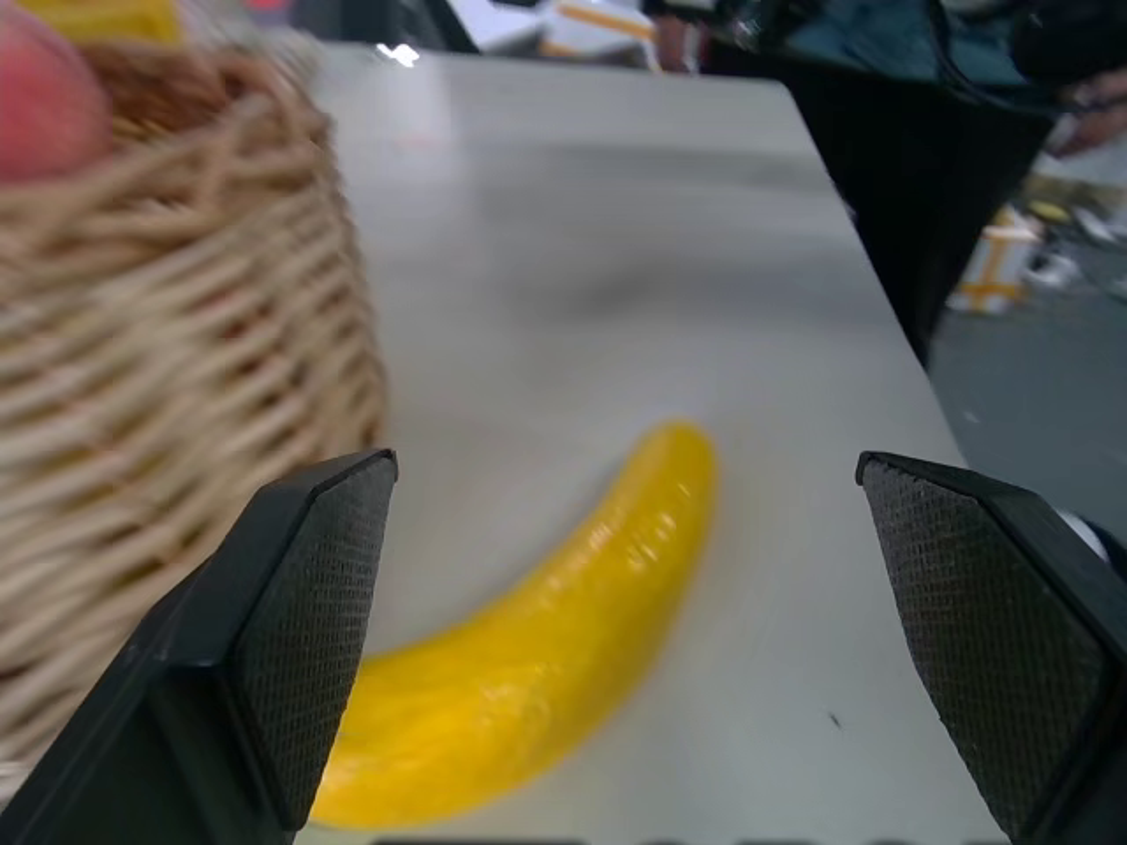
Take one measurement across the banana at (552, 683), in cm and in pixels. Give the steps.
Physical span ≈ 3.4 cm
Edge pixels: (490, 604), (591, 731)
Span in the image = √((591 − 490)² + (731 − 604)²) = 162 px
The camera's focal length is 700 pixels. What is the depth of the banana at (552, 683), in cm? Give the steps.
Distance from the camera = focal length × physical span ÷ span in the image = 700 × 3.4 ÷ 162 = 14.7 cm
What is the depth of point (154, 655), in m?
0.057
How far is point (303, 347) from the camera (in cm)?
15.1
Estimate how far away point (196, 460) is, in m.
0.129
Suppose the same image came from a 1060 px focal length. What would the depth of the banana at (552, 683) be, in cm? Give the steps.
Distance from the camera = focal length × physical span ÷ span in the image = 1060 × 3.4 ÷ 162 = 22.2 cm
